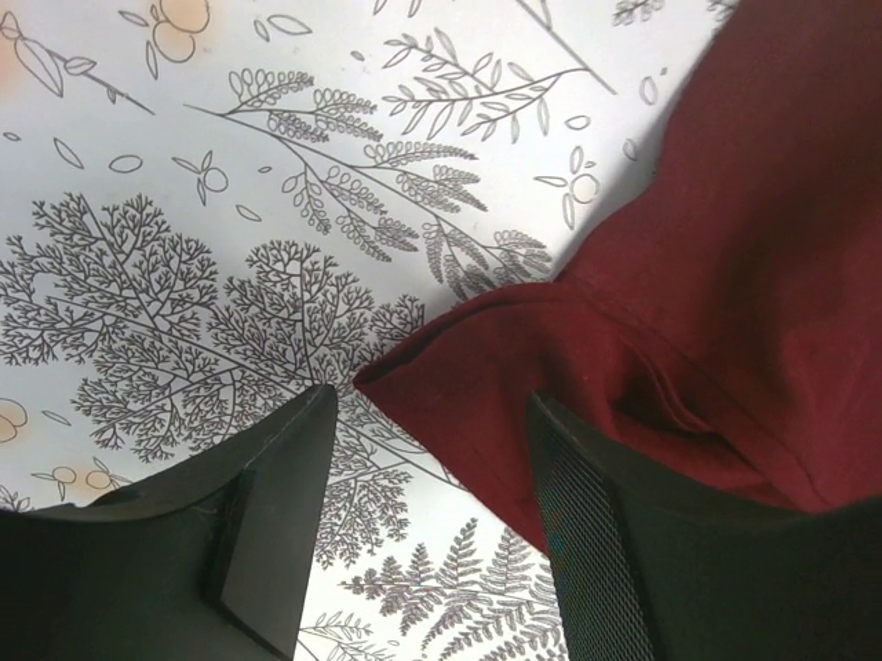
Q: how far are the fingertips from the maroon cloth at (709,329)?
Approx. 8.7cm.

